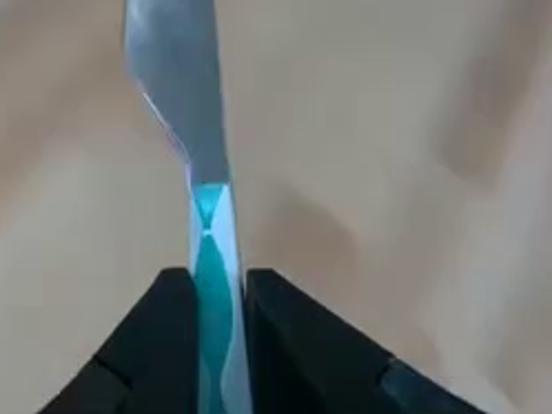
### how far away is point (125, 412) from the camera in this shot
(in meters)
roughly 0.063 m

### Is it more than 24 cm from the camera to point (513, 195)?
yes

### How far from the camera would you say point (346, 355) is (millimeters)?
roughly 79 mm

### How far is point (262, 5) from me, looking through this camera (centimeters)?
roughly 41.1 cm

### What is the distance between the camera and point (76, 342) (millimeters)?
roughly 267 mm

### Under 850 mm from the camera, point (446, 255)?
yes

